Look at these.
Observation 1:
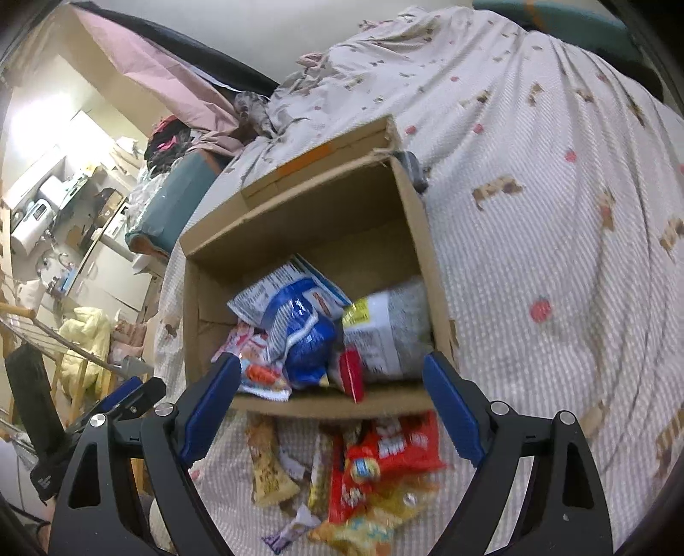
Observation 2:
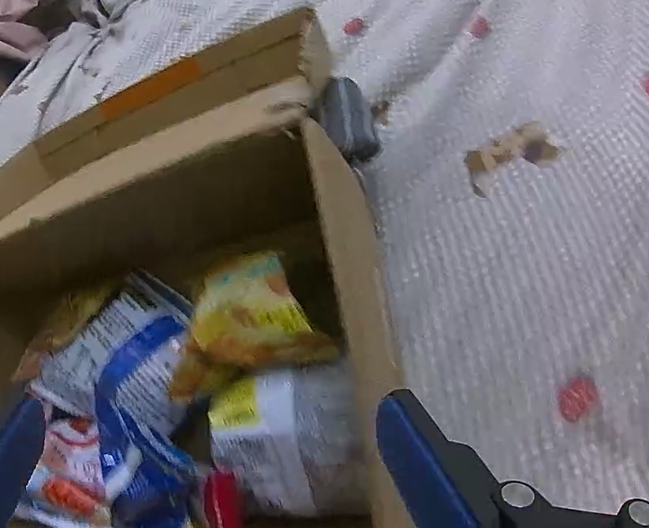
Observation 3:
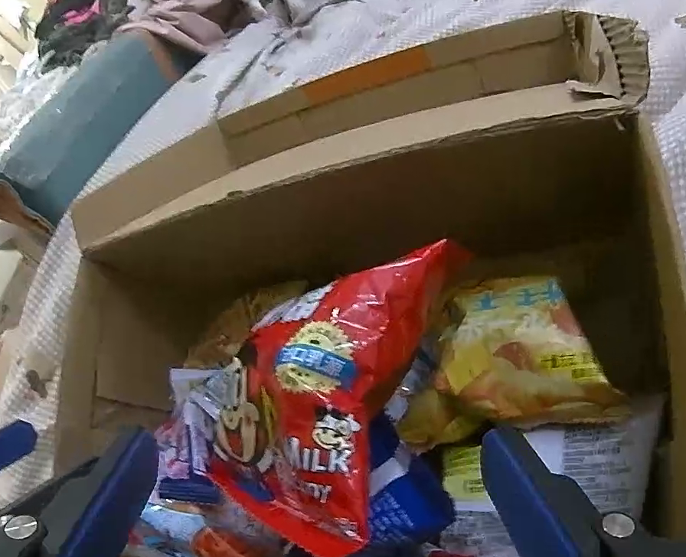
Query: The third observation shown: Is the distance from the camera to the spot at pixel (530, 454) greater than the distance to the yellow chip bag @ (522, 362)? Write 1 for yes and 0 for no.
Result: 0
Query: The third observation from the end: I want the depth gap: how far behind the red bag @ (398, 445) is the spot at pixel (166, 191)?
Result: approx. 0.403 m
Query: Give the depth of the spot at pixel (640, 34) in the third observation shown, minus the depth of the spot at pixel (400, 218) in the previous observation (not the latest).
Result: -0.206 m
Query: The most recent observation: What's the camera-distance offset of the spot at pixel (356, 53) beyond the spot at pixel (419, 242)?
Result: approx. 0.342 m
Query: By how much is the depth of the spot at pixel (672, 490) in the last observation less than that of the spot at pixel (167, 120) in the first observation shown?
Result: 0.704 m
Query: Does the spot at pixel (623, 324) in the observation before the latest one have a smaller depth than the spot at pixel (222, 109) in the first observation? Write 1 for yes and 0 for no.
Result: 1
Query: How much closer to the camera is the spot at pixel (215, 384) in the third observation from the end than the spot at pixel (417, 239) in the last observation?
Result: 0.129 m
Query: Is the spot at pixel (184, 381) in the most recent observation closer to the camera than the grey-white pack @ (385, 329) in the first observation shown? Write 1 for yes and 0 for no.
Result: 0
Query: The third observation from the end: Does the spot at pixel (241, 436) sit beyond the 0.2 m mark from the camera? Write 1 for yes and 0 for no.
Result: 1
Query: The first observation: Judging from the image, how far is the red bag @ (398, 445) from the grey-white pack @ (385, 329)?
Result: approx. 0.092 m
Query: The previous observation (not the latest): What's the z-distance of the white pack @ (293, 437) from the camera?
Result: approx. 0.206 m
